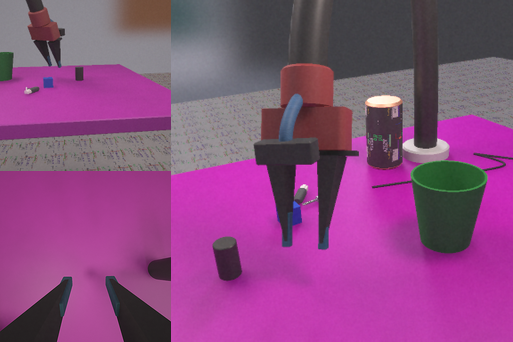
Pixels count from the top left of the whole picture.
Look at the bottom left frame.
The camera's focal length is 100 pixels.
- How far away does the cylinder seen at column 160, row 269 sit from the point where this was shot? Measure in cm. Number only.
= 11.2
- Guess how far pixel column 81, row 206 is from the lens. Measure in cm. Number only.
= 16.3
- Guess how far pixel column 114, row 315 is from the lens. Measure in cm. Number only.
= 13.3
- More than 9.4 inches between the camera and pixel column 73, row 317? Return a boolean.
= false
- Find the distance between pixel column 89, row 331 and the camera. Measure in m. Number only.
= 0.132
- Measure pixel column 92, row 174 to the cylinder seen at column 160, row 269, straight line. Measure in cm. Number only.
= 18.3
